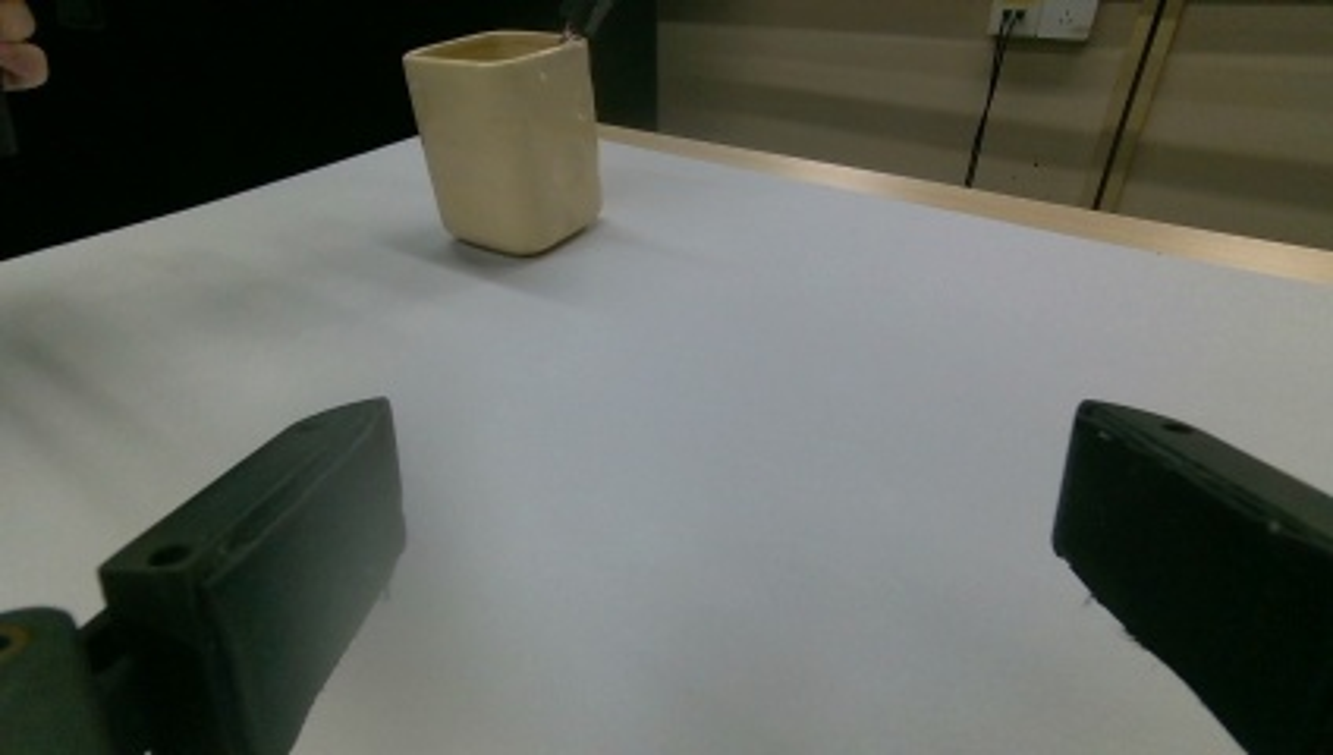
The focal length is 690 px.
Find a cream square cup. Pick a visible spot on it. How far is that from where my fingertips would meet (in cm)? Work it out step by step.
Where the fingertips would meet: at (719, 416), depth ≈ 11.2 cm
Cream square cup: at (501, 83), depth ≈ 34.4 cm
Ahead = object depth − fingertip depth = 34.4 − 11.2 = 23.2 cm
Right of the fingertips ≈ -9.2 cm
Down from the fingertips ≈ -15.5 cm
Distance = √(ahead² + right² + down²) = √(23.2² + (-9.2)² + (-15.5)²) = 29.4 cm
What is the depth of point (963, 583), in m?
0.20
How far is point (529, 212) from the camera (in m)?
0.39
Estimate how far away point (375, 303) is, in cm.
37.2
